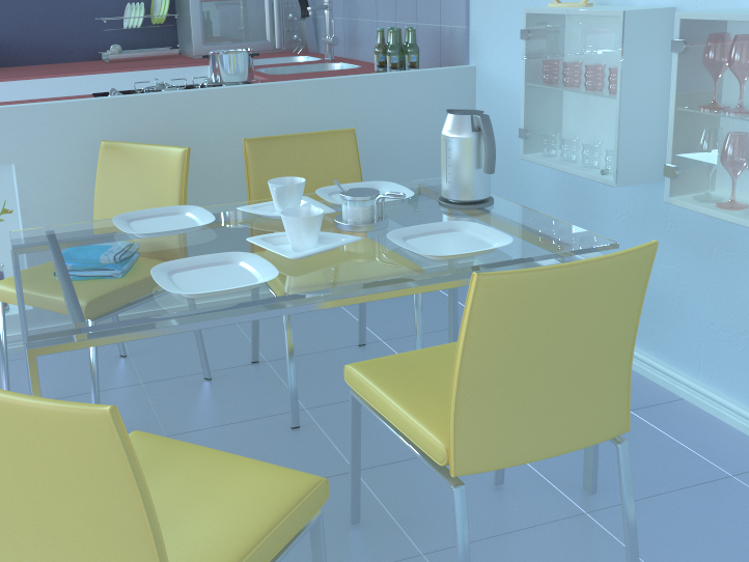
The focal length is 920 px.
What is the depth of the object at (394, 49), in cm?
338.5
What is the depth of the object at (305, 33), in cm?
476.7
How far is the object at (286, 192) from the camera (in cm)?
219.9
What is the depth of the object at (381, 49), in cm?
346.2
